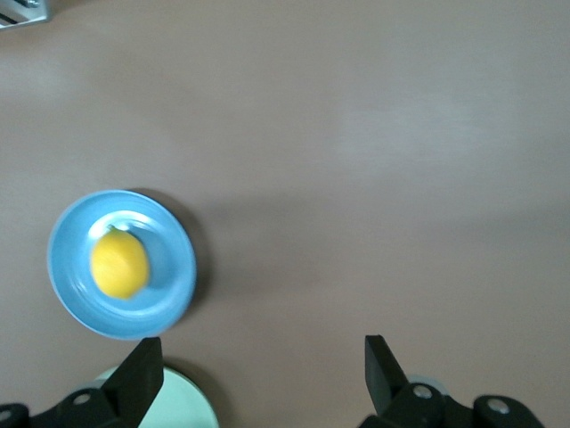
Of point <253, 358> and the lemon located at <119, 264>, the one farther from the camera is point <253, 358>.
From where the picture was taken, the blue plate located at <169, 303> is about 0.44 m away.
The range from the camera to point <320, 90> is 0.40 m.
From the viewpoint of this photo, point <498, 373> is 0.42 m away.
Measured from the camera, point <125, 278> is 0.39 m away.
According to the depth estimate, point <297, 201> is 0.42 m from the camera.
